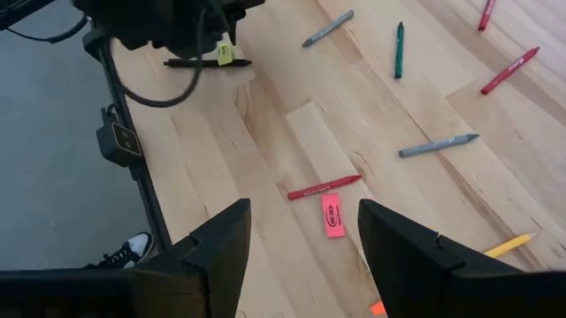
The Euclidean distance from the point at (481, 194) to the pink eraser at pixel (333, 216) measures 16 cm.
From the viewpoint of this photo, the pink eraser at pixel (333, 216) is 32 cm away.
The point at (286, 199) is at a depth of 34 cm.
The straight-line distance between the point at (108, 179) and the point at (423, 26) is 147 cm.
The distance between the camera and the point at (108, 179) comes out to 139 cm.
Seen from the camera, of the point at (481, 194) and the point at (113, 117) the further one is the point at (113, 117).
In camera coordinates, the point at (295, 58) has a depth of 41 cm.
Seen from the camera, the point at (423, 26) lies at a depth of 39 cm.
